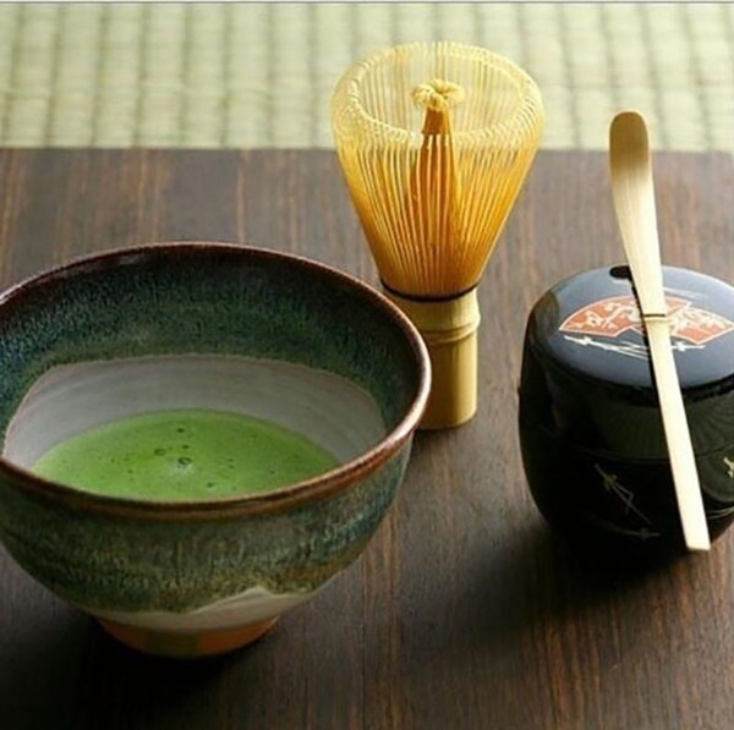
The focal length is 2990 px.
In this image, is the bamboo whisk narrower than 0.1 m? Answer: Yes.
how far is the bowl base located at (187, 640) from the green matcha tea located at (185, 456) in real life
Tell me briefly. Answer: Close to 0.064 m.
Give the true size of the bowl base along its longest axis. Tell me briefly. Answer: About 0.046 m.
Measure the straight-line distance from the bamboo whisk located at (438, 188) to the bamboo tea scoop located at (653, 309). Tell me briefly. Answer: Just about 0.081 m.
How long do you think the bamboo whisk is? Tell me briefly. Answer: Estimated 0.118 m.
